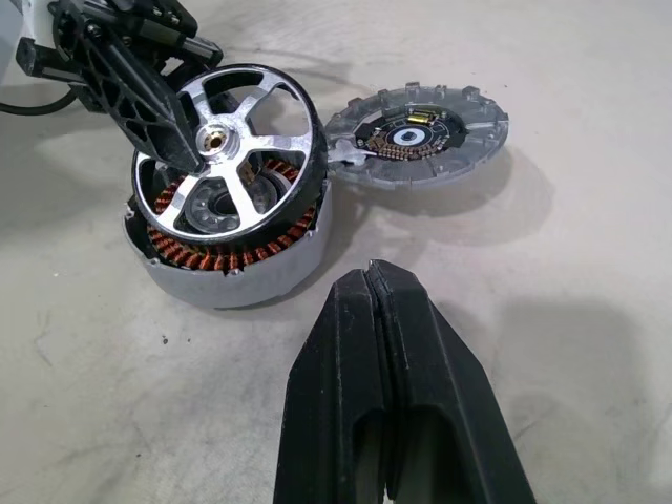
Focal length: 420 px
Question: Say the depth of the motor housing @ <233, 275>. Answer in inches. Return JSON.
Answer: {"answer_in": 6.0}

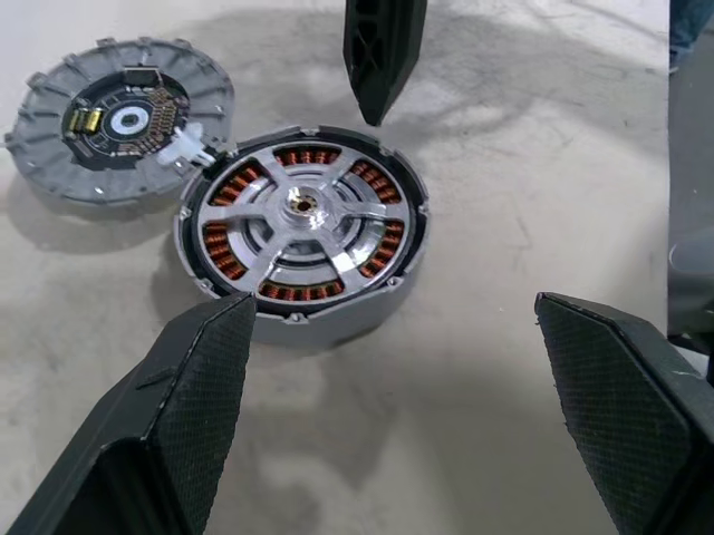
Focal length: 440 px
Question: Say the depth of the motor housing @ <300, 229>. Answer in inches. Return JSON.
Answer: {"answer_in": 6.0}

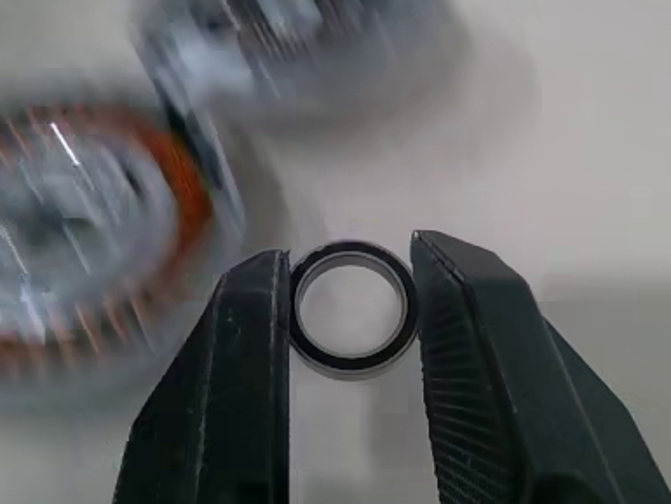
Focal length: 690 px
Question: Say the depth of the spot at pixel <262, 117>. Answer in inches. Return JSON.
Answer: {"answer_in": 7.5}

